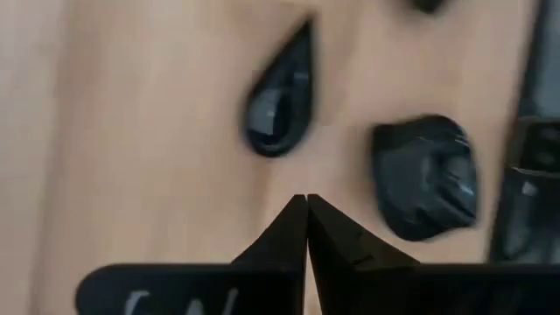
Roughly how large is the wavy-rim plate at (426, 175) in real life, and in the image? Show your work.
Physical size ~ 8.4 cm
Opposite edges: (414, 119), (435, 234)
Size in pixels = sqrt((435 - 414)**2 + (234 - 119)**2) = 117 px
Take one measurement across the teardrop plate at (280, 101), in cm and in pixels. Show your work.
Physical size ~ 3.9 cm
Opposite edges: (253, 87), (312, 87)
Size in pixels = 312 - 253 = 59 px
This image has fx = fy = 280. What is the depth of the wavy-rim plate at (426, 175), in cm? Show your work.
Depth = focal length * physical size / size in pixels = 280 * 8.4 / 117 = 20.1 cm
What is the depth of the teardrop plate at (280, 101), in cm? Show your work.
Depth = focal length * physical size / size in pixels = 280 * 3.9 / 59 = 18.5 cm
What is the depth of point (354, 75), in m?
0.206
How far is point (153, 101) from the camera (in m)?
0.180
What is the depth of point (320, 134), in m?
0.204
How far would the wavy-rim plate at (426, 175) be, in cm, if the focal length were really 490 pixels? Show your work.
Depth = focal length * physical size / size in pixels = 490 * 8.4 / 117 = 35.2 cm
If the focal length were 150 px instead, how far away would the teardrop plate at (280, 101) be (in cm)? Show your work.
Depth = focal length * physical size / size in pixels = 150 * 3.9 / 59 = 9.9 cm
